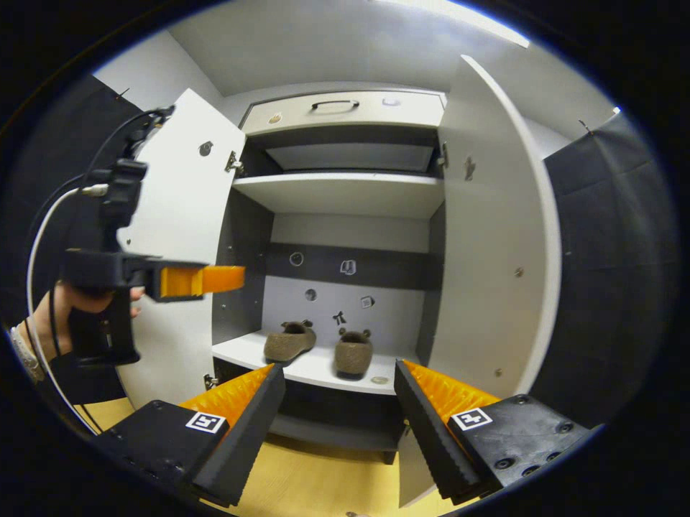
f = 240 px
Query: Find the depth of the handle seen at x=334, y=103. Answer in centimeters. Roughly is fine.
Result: 48
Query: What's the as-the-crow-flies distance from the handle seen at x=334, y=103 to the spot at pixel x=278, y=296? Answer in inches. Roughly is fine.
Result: 26
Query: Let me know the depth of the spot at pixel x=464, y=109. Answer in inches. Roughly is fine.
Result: 10
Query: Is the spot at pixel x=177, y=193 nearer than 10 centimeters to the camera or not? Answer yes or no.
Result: no
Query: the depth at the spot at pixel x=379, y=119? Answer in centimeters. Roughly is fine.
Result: 45
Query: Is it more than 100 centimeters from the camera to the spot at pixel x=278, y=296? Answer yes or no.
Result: no
